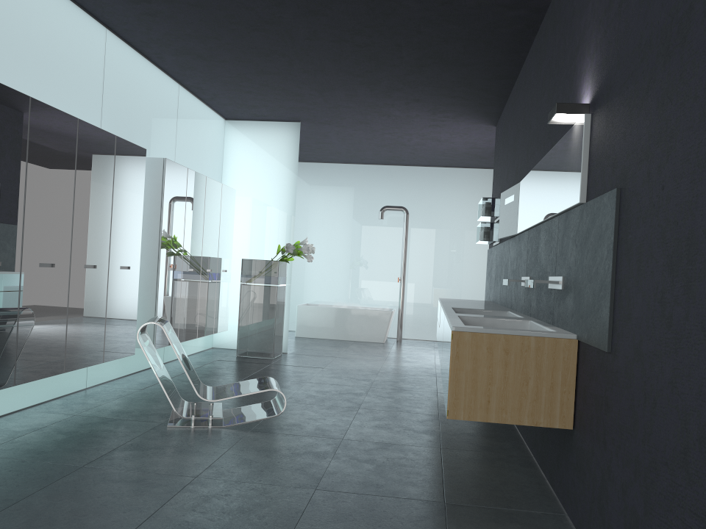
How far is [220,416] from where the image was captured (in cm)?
552

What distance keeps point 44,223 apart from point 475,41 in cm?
443

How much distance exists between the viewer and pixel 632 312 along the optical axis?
2877 millimetres

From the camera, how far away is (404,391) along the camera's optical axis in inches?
305

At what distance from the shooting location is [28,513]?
3406 millimetres

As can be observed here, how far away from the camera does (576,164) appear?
405 cm

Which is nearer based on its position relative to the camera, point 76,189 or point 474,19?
point 76,189

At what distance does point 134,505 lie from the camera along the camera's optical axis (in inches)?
143

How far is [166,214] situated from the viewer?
761 cm

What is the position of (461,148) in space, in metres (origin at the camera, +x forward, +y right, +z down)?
(12.06, 2.00, -2.14)

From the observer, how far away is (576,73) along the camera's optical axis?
4382mm

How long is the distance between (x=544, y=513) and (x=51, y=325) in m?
4.07

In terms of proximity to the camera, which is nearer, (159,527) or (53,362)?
(159,527)

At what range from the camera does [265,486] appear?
406cm

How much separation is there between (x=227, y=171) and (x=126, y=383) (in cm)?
460

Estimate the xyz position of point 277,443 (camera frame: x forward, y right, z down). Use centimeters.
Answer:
(509, -59, 141)

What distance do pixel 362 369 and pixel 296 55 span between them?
4.36m

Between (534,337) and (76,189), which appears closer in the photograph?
(534,337)

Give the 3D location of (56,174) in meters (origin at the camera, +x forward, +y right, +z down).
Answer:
(5.36, -2.44, -0.74)

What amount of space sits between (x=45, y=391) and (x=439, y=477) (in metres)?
3.81

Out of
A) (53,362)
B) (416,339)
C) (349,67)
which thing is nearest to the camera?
(53,362)

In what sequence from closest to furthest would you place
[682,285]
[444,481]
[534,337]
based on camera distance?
[682,285] → [534,337] → [444,481]

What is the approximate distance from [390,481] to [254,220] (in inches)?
275
